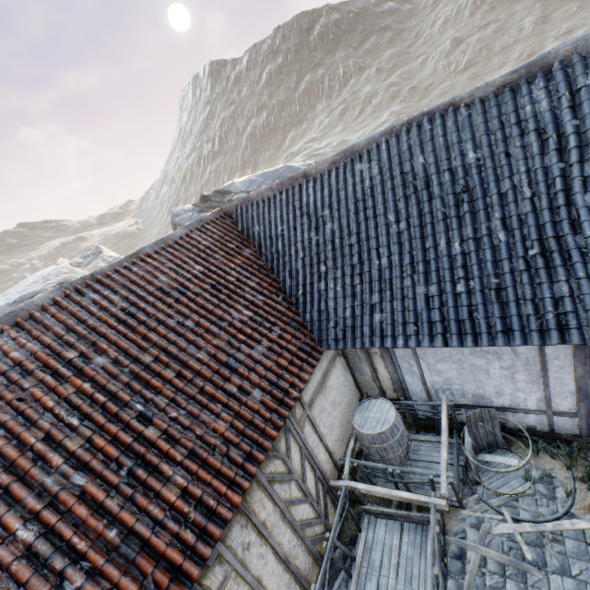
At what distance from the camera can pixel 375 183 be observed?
555 cm

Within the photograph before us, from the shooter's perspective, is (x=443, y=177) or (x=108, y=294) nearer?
(x=443, y=177)

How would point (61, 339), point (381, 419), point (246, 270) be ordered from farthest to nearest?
1. point (246, 270)
2. point (381, 419)
3. point (61, 339)

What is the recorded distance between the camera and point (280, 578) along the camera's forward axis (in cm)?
426

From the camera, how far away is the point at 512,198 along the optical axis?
4203 millimetres

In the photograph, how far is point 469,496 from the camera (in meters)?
5.26

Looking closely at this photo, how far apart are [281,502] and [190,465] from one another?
163cm

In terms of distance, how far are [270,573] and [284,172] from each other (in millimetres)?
23151

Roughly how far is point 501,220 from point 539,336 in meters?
1.67

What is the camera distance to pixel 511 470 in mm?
4652

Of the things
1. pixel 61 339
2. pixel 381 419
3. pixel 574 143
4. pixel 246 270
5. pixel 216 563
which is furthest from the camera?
pixel 246 270

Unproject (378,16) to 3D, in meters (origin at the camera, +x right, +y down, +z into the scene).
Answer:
(21.86, -73.08, 77.31)

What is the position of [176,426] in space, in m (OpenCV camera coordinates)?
(-1.63, 1.81, 4.07)

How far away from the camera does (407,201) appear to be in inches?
203

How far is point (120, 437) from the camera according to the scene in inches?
148

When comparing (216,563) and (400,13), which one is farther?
(400,13)

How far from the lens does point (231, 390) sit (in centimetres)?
459

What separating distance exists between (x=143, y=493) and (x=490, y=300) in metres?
5.16

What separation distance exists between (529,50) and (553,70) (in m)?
56.9

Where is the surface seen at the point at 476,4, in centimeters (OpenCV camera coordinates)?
(3634, -5836, 5919)

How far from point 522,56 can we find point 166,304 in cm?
6008

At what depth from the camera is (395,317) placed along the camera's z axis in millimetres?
5027

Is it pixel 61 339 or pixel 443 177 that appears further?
pixel 443 177
